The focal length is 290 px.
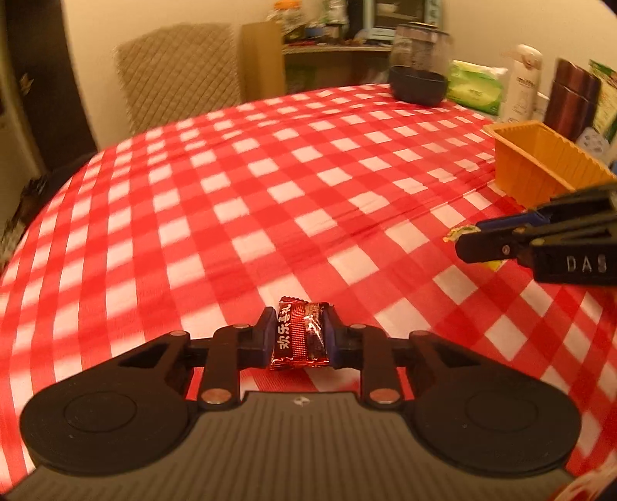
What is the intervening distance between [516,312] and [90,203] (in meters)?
0.44

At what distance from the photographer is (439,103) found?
47.9 centimetres

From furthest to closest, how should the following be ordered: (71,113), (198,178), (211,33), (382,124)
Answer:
(71,113)
(211,33)
(382,124)
(198,178)

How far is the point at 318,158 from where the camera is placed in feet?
1.03

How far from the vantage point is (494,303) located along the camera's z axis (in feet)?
0.56

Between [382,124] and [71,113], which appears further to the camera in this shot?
[71,113]

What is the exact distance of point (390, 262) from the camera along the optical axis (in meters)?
0.20

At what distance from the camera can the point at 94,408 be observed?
1.78 inches

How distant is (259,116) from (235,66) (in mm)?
664

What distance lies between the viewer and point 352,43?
92.2 centimetres

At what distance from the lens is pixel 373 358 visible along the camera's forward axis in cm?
7.9

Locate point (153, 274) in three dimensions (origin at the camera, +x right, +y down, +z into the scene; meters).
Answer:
(-0.111, 0.024, 0.198)

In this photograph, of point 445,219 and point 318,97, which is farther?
point 318,97

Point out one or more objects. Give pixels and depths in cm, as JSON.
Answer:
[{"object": "red candy", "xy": [299, 335], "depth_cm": 13.0}]

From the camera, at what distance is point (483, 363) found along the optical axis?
65 mm

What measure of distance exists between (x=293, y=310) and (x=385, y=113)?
0.40m

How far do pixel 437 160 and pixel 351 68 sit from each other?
1.24 m

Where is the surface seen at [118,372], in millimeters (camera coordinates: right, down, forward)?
(-49, 35, 61)
